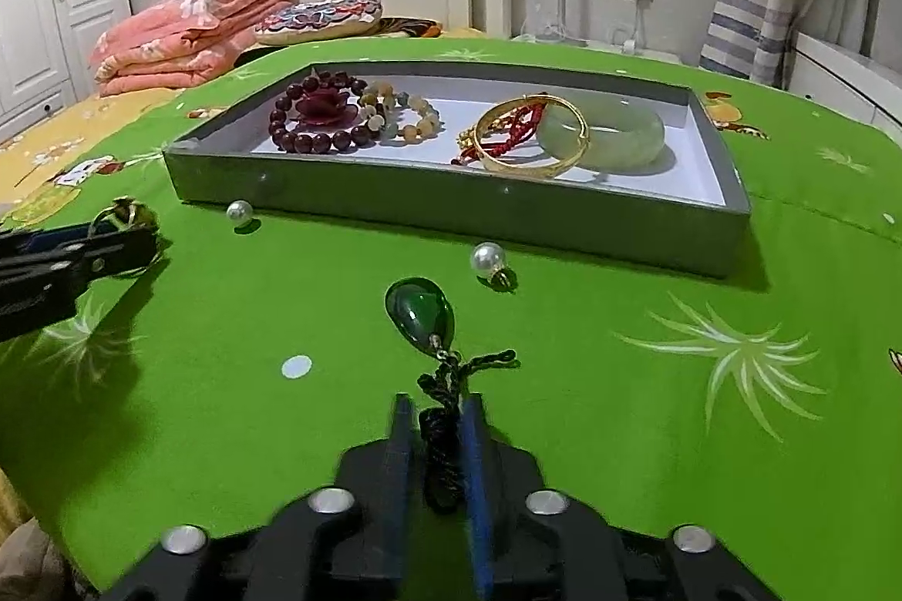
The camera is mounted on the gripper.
Input: Would the shallow grey box located at (x=220, y=162) mostly fit inside a crop of the image's left half?
A) yes B) no
Output: A
Input: Sorting the image centre and the green cloth located at (x=751, y=406) by x descending, which comes first, the centre or the object?
A) the object B) the centre
Output: A
